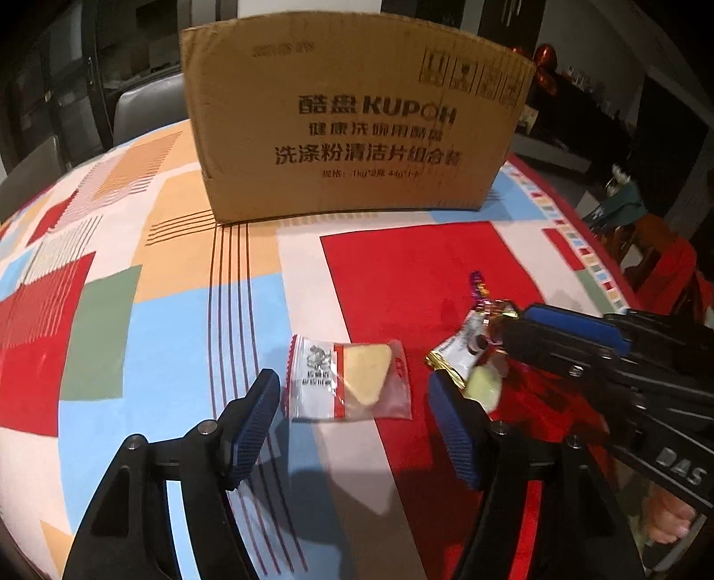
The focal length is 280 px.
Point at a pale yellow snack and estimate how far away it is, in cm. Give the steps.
Position in the image: (365, 363)
Opposite edges: (343, 375), (386, 375)
Apparent span = 386 - 343 = 43 px
Physical span: about 2.1 cm
Distance from the camera = focal length * physical span / apparent span = 280 * 2.1 / 43 = 13.7 cm
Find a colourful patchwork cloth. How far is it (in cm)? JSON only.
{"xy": [142, 315], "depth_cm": 14.3}
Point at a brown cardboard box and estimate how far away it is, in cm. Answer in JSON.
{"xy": [313, 111], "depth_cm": 13.1}
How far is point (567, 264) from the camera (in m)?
0.209
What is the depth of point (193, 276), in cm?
16.4
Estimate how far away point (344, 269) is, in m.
0.177
